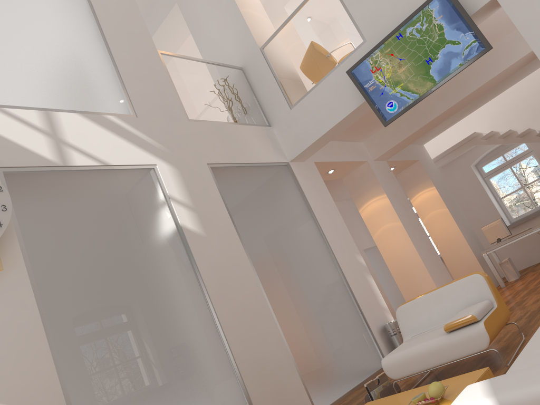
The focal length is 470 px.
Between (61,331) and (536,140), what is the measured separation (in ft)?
31.6

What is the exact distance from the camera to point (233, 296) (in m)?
4.75

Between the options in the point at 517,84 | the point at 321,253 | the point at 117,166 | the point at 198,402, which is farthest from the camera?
the point at 517,84

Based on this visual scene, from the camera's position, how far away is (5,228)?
3.47 m

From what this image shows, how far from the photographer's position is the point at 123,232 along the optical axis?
14.1 ft

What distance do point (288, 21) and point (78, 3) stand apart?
8.89 ft

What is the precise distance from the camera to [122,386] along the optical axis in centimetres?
360

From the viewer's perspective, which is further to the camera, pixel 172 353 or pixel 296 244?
pixel 296 244

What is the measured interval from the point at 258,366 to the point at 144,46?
4.02 metres

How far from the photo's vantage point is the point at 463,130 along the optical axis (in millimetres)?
11229

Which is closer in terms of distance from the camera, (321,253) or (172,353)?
(172,353)

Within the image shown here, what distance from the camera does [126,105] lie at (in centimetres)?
511

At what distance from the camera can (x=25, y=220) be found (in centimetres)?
374

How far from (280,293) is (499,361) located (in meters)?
2.33

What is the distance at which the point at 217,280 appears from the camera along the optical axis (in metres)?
4.71

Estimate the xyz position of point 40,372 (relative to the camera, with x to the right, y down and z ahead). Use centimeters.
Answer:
(-160, 118, 326)

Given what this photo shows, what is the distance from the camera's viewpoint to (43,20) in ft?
16.2

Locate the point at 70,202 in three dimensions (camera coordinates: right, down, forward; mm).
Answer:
(-1742, 2, 4082)

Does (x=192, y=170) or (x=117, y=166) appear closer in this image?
(x=117, y=166)

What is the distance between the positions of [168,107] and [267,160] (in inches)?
59.7

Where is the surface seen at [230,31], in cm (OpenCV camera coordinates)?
(-61, -263, 721)

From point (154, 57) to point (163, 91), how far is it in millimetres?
543

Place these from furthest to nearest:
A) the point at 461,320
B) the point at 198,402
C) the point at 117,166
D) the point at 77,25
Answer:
the point at 77,25, the point at 117,166, the point at 198,402, the point at 461,320
